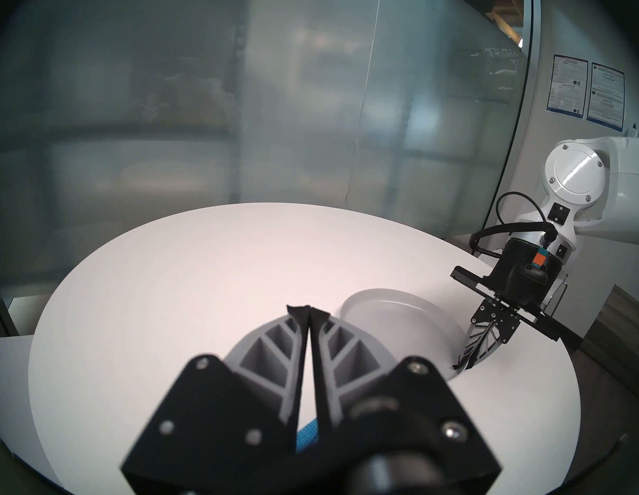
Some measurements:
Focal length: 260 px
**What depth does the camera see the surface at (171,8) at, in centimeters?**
54.2 centimeters

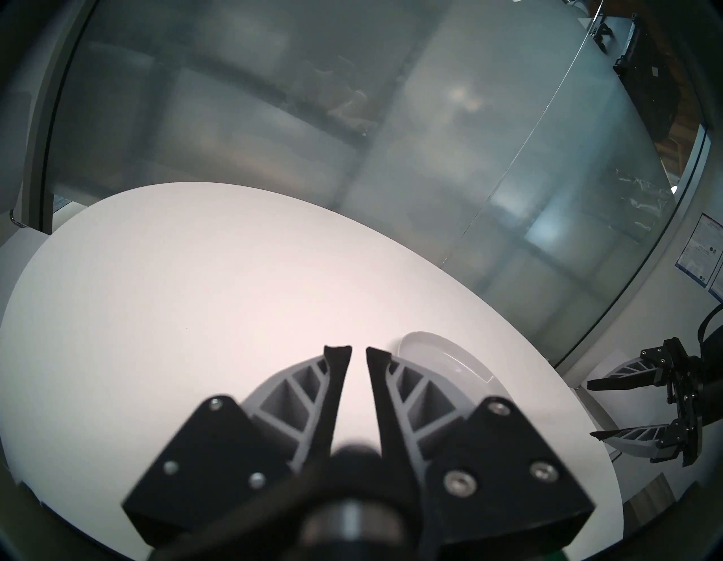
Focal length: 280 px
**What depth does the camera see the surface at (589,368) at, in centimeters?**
155.1 centimeters

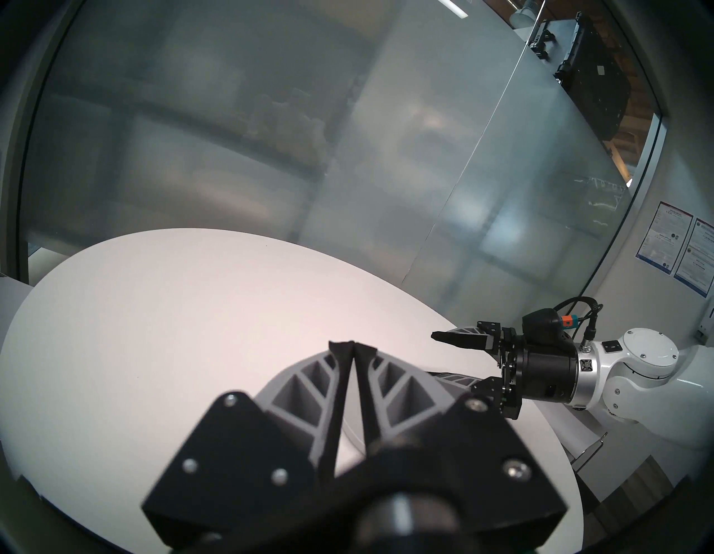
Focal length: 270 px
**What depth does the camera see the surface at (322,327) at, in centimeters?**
46.7 centimeters

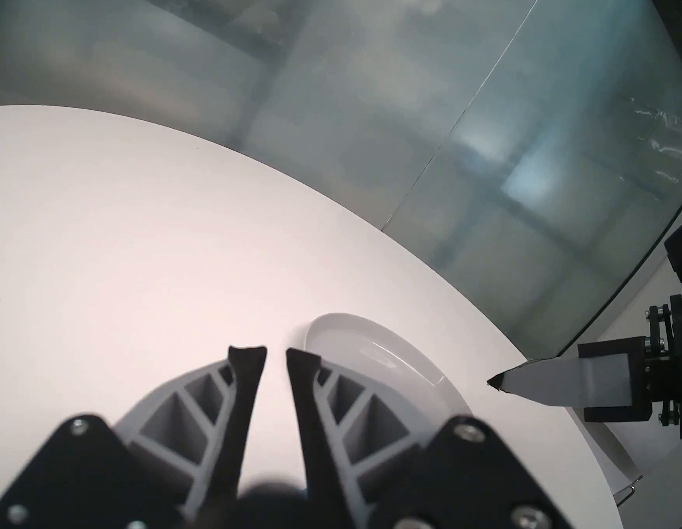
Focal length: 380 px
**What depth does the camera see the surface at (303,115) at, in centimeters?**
85.1 centimeters

